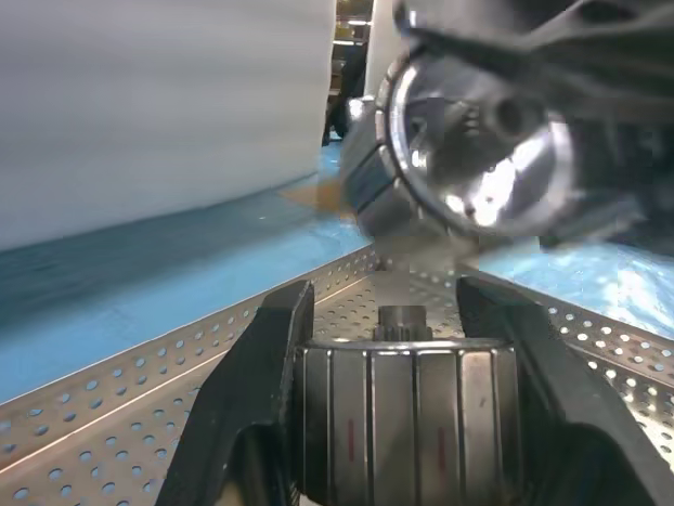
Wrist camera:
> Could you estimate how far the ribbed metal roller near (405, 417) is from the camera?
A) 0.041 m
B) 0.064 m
B
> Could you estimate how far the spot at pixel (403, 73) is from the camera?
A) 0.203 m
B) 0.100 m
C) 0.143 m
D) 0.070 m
D
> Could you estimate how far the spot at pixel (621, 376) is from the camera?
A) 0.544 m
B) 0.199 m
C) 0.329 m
C
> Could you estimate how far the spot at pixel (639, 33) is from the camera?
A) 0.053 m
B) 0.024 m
A
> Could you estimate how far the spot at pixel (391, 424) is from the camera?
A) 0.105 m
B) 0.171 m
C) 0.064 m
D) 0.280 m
C
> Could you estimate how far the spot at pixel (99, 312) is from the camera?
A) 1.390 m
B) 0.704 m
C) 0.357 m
C
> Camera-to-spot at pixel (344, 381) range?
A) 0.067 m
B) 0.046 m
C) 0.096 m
A
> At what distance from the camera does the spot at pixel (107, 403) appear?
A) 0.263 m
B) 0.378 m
A
